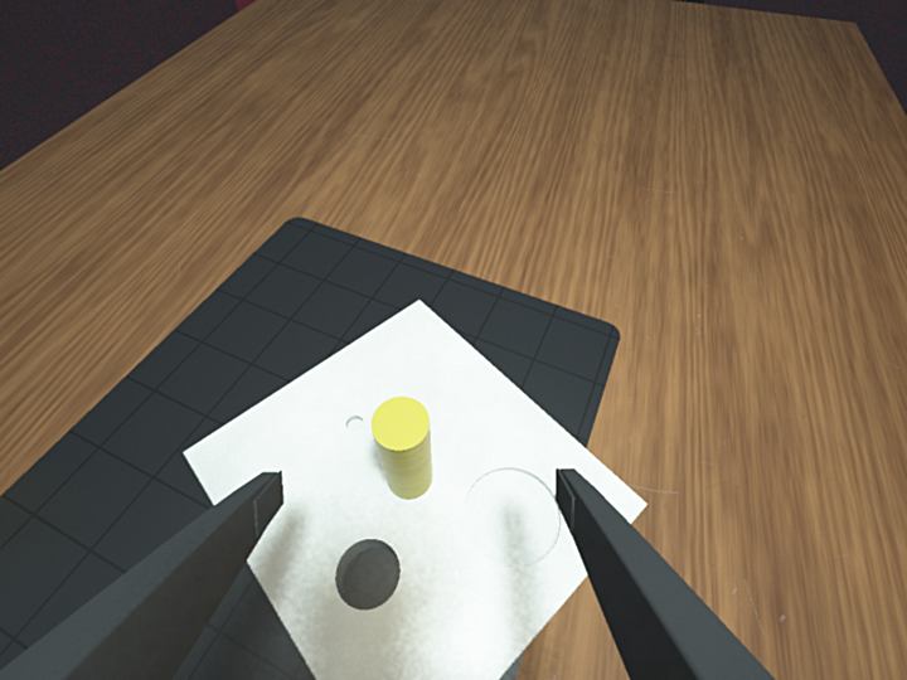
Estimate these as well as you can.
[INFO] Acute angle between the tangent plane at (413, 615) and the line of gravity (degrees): 90°
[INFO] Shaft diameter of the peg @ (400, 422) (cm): 2.3 centimeters
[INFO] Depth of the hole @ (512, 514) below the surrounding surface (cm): 0.4 centimeters
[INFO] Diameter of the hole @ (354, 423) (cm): 0.9 centimeters
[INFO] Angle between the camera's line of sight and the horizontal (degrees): 54°
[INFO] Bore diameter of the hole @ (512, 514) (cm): 4.6 centimeters
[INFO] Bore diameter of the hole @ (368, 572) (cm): 2.8 centimeters
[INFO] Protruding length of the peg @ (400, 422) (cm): 6.1 centimeters
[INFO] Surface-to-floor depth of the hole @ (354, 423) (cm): 0.5 centimeters
